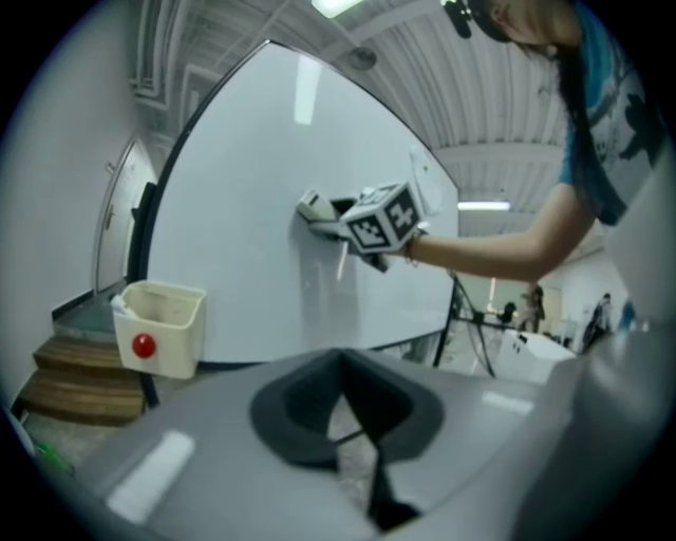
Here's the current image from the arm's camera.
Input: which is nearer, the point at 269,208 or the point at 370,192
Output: point at 370,192
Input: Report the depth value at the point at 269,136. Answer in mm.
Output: 264
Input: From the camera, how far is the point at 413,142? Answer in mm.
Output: 543
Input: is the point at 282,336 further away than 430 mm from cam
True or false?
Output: False
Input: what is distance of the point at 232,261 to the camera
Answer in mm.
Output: 258
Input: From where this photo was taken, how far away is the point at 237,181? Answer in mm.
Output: 246
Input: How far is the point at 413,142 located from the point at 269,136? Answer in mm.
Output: 607
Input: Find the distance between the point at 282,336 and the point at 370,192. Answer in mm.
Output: 324
